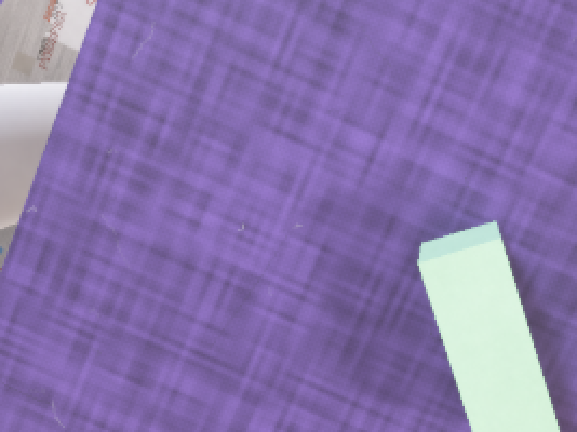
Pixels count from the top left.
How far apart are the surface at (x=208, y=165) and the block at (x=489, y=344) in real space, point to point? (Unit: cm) 12.6
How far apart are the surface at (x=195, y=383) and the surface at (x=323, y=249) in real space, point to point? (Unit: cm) 7.6
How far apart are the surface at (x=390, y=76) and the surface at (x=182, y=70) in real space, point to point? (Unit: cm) 7.7
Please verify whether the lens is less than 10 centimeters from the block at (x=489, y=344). no
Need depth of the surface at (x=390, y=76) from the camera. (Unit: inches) 12.6
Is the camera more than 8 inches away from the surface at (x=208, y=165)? yes
